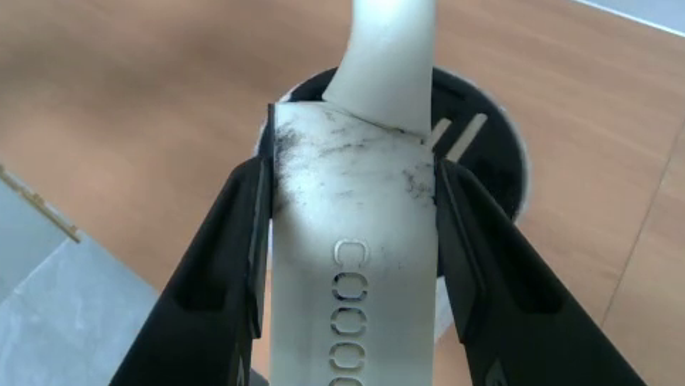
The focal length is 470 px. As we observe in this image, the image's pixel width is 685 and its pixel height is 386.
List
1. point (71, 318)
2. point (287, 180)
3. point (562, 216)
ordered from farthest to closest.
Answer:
point (71, 318)
point (562, 216)
point (287, 180)

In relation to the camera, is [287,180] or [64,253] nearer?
[287,180]

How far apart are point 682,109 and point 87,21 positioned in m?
0.76

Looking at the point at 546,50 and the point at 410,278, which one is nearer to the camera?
the point at 410,278

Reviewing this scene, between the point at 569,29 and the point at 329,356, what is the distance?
0.63 meters

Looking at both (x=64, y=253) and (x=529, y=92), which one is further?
(x=64, y=253)

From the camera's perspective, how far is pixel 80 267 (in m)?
1.33

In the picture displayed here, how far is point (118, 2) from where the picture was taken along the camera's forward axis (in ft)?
2.14

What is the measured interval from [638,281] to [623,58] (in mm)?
291

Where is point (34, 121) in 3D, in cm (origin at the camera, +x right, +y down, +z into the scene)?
(-36.9, -8.6, 53.6)

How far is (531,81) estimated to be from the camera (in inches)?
22.23

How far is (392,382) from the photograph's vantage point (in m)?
0.13

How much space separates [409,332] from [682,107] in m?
0.57

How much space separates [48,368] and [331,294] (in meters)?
1.38

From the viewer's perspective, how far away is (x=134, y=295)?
127.5cm

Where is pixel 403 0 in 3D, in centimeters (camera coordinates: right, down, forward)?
(1.6, -5.1, 12.2)

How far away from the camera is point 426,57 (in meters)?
0.13

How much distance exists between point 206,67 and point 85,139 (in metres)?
0.17

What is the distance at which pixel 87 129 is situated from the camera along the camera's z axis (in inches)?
20.80

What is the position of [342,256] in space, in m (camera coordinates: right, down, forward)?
(0.000, 0.016, 0.121)

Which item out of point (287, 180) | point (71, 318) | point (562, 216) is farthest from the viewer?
point (71, 318)

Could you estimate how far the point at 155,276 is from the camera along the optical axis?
0.44 metres

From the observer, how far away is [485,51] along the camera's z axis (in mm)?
595
